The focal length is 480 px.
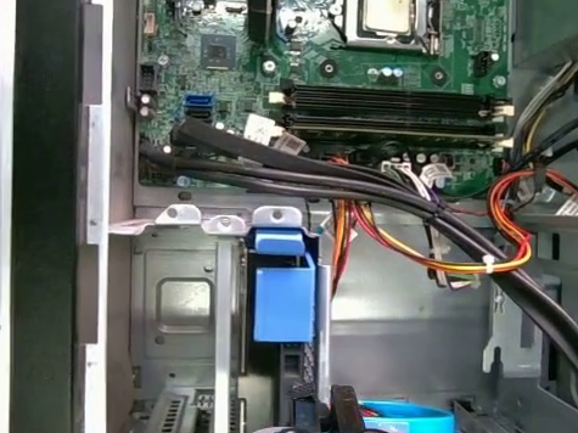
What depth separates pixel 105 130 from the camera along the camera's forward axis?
154 mm

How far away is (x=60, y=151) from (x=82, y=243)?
2.9 centimetres

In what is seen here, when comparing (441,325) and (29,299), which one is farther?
(441,325)

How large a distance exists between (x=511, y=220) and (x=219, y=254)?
0.708ft

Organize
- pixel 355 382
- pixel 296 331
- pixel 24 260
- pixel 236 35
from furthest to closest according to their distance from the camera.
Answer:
pixel 355 382, pixel 236 35, pixel 296 331, pixel 24 260

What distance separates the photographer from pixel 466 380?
1.122 feet

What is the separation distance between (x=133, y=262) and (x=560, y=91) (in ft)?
0.987

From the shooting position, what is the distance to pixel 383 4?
30.8 cm

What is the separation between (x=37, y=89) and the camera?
0.144 m

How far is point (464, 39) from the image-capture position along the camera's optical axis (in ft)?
1.054

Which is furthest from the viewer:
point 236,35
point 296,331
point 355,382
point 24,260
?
point 355,382

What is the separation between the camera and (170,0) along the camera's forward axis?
0.293 meters

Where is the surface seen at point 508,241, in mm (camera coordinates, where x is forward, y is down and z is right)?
(273, 14, 126)

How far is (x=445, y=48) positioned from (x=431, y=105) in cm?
4.4

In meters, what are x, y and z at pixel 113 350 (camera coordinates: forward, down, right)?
(0.260, 0.072, -0.094)

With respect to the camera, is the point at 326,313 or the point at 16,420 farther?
the point at 326,313

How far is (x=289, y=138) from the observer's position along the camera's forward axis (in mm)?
249

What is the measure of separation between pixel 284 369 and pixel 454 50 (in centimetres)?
24.9

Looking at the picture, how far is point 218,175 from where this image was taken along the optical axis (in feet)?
0.789

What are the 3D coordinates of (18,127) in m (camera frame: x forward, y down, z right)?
(0.144, -0.027, -0.081)

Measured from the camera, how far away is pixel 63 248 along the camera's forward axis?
0.479 ft

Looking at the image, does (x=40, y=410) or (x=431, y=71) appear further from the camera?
(x=431, y=71)

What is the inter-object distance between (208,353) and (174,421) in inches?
2.25
